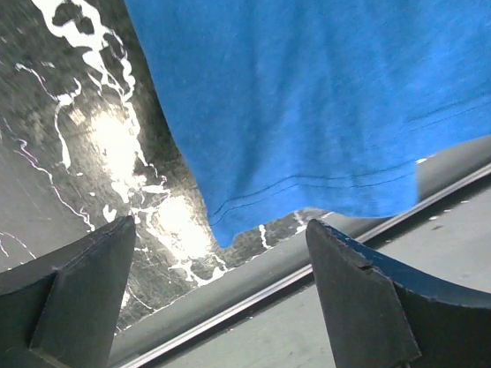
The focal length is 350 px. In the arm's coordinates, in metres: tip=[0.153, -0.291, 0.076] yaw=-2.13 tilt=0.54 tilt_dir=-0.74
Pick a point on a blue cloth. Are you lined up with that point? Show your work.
Blue cloth: at (307, 84)
Where the gripper would land: (211, 183)
Offset right in the image ≈ 0.047 m
Offset up in the image ≈ 0.058 m
Image right, in the arm's axes = (cos(yaw), sin(yaw)) = (cos(-2.13), sin(-2.13)) = (-0.531, -0.848)
Image up, in the arm's axes = (-sin(yaw), cos(yaw)) = (0.848, -0.531)
Move = offset right * image right + offset up * image up = 0.047 * (-0.531, -0.848) + 0.058 * (0.848, -0.531) = (0.024, -0.071) m
Goal = tip + move = (0.153, -0.291) + (0.024, -0.071) = (0.177, -0.362) m
Length of the move = sqrt(0.024^2 + (-0.071)^2) = 0.075 m
Lined up (within 0.02 m)? 0.075 >= 0.02, so no
